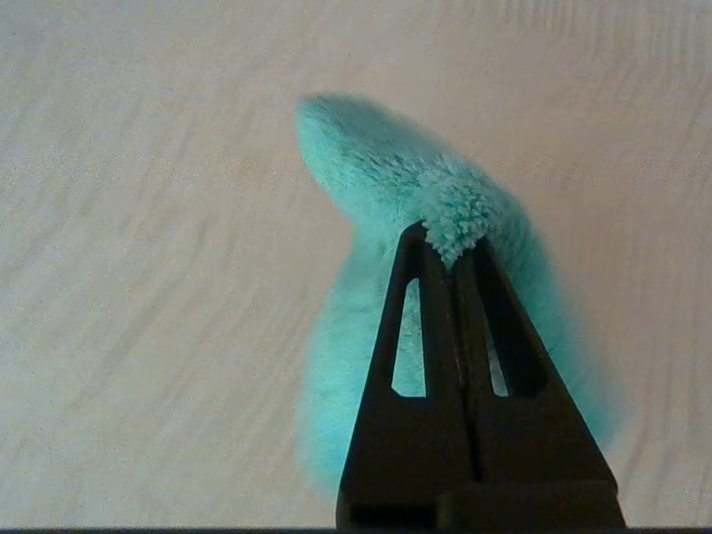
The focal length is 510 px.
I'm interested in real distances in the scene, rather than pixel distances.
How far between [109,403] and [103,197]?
0.476 ft

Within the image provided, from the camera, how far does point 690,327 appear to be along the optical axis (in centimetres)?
30.1

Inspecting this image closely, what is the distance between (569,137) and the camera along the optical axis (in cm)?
36.1

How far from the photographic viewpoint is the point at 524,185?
0.35 meters

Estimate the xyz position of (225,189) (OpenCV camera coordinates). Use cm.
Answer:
(-9.4, -5.7, 38.2)

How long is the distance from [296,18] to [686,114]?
0.32m

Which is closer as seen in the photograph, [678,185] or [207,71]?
[678,185]

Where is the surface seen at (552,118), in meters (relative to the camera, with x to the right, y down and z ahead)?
(0.148, -0.112, 0.369)

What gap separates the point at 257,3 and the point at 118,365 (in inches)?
12.41

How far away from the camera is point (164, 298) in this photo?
0.35m

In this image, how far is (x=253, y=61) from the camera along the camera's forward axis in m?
0.42

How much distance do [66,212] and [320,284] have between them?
189 millimetres

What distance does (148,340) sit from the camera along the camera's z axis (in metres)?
0.34

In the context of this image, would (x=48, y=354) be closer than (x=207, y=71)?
Yes

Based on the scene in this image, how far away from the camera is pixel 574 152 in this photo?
14.03 inches

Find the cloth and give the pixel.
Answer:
[373, 173]

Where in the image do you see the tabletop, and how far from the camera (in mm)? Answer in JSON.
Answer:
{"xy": [55, 211], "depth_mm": 379}

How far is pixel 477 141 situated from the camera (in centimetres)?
37.0
